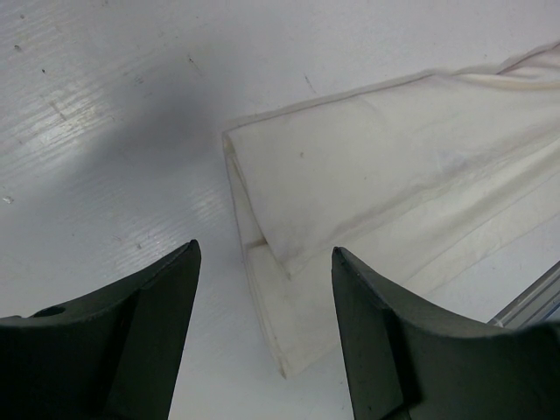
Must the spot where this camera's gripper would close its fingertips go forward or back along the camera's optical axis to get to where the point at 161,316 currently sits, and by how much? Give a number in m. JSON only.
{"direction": "back", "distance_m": 0.046}

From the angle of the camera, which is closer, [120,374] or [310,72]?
[120,374]

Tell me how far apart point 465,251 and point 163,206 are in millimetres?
321

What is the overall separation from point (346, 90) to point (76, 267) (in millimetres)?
241

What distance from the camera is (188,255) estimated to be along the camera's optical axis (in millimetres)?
132

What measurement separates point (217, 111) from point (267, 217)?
0.089 metres

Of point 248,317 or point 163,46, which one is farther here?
point 248,317

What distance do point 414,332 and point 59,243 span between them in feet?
0.779

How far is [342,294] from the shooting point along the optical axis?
0.128 meters

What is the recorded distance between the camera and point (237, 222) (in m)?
0.270

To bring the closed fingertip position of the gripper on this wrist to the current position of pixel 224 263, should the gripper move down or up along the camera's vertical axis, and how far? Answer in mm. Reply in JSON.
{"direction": "down", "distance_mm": 24}

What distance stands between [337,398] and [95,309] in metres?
0.368

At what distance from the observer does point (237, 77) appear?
24.0 centimetres

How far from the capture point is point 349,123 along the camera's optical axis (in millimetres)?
279

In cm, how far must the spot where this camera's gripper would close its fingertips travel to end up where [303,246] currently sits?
14.5

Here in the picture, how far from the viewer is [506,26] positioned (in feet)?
1.050

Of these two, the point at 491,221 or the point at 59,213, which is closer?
the point at 59,213

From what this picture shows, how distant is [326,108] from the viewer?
0.884 ft

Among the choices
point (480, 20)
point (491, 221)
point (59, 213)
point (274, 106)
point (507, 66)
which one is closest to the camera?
point (59, 213)

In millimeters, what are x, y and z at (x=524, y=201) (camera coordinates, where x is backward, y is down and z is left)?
(-397, -12, -288)

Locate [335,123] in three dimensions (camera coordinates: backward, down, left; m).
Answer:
(-0.275, -0.071, -0.046)

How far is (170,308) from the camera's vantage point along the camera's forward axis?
11.1 cm

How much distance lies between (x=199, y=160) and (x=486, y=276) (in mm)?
377

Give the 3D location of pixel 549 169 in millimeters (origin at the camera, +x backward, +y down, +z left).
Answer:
(-391, -50, -313)

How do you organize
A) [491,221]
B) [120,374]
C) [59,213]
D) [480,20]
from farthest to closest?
[491,221], [480,20], [59,213], [120,374]

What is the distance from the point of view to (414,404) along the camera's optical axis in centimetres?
6.6

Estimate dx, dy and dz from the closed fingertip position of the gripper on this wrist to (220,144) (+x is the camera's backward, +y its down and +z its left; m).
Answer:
(-0.099, -0.067, 0.037)
